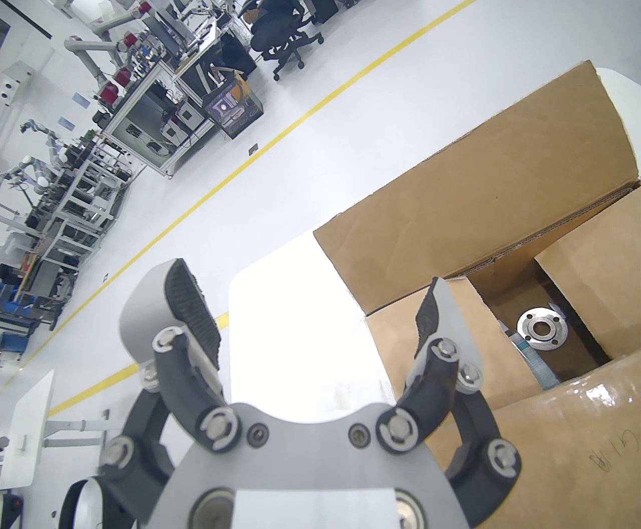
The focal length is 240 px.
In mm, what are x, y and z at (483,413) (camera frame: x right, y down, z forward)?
(55, 47, 73)

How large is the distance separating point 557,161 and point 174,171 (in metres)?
3.763

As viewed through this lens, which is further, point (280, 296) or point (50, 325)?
point (50, 325)

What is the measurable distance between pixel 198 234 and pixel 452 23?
257.6cm

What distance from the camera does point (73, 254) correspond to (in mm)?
3770

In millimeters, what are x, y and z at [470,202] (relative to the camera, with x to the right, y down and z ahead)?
(155, -62, 229)

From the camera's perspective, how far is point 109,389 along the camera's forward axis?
1.959m

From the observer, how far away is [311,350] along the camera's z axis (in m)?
0.491

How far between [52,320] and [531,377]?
5.465 m

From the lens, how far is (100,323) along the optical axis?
257.2 cm

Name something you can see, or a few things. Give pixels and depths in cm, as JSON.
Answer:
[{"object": "metal flange", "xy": [525, 325], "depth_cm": 32.1}]

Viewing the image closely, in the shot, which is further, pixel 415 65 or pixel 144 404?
pixel 415 65

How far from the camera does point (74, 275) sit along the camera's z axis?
3781 mm

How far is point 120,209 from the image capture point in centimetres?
384.1

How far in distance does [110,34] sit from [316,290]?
158.03 inches

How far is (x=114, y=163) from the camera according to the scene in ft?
14.221

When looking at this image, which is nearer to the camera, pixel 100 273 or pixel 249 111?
pixel 249 111

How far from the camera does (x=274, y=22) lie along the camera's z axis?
88.51 inches
